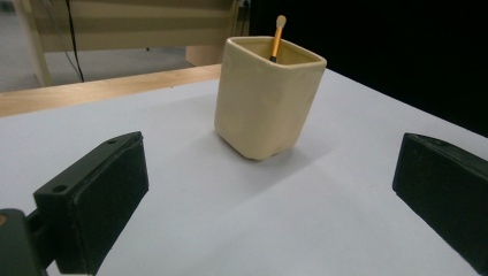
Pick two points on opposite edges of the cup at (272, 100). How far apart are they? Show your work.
Real size ≈ 10.1 cm
Edge pixels: (219, 81), (308, 114)
Apparent size = √((308 - 219)² + (114 - 81)²) = 95 px
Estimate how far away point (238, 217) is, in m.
0.214
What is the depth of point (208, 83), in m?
0.421
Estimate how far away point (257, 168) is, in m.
0.270
